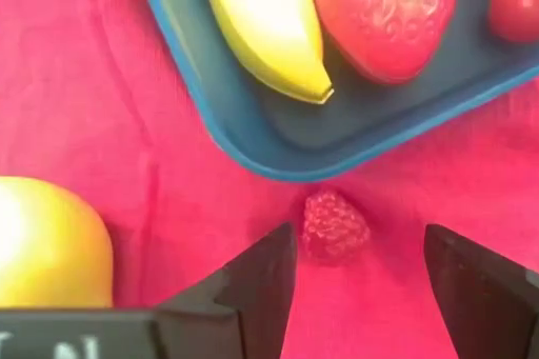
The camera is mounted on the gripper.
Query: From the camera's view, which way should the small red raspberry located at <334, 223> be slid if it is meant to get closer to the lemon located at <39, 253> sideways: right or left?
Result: left
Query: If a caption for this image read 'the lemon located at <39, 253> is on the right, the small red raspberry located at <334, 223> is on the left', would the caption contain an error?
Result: yes
